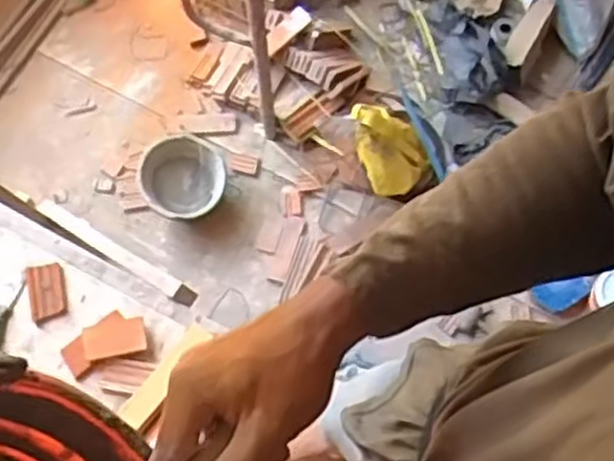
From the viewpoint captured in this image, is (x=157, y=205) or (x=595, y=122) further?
(x=157, y=205)

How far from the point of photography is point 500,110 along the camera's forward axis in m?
2.659

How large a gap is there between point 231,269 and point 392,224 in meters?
2.122

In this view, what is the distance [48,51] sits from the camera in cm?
278.5

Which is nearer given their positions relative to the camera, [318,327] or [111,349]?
[318,327]

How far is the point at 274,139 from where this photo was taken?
2.664m

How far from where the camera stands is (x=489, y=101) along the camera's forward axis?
2626 millimetres

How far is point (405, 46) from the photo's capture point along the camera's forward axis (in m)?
2.799

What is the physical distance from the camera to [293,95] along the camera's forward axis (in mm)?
2602

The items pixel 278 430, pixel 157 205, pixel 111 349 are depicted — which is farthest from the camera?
pixel 157 205

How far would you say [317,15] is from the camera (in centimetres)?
270.9

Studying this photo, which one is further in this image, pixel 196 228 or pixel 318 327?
pixel 196 228

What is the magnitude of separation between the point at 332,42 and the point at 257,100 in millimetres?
333

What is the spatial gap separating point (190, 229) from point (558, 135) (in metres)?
2.188

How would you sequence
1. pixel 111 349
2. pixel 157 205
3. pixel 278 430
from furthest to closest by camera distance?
pixel 157 205 → pixel 111 349 → pixel 278 430

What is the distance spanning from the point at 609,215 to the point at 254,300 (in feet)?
6.811

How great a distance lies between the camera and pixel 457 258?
1.437ft

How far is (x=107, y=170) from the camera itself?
2692mm

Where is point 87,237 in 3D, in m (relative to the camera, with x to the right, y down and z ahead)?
(-0.518, 0.018, 1.862)

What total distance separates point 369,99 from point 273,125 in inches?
13.95

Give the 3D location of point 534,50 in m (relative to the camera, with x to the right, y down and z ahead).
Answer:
(0.774, -0.609, 2.706)

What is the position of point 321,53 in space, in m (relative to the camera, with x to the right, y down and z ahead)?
(0.049, -0.589, 2.653)

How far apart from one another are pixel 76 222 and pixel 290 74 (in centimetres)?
98.2
